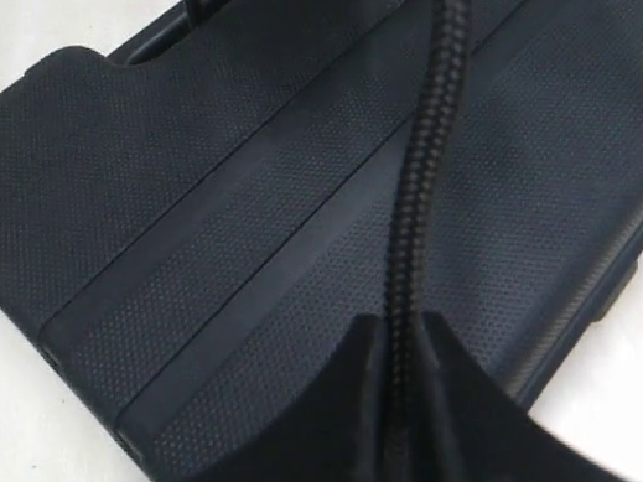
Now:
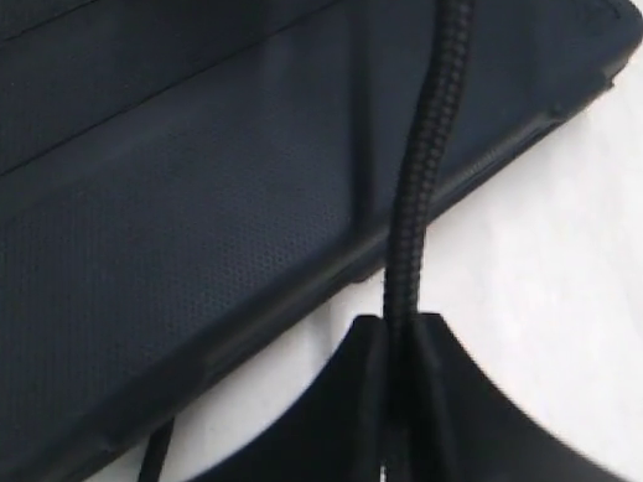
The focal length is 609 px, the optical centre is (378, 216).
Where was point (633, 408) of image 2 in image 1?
out of view
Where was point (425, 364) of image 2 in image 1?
on the gripper
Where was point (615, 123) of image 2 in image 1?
out of view
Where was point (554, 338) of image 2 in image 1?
out of view
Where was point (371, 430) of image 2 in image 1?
on the gripper
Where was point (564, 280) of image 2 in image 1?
out of view
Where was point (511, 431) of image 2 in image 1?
on the gripper
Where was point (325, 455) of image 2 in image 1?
on the gripper
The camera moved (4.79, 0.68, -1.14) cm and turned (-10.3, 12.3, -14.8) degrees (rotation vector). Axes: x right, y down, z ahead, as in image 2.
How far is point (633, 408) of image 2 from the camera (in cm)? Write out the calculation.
In image 1: out of view, so can't triangulate
Depth ≈ 24.1 cm
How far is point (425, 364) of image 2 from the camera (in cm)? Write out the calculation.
In image 1: it moves with the camera, so can't triangulate
Depth ≈ 9.4 cm
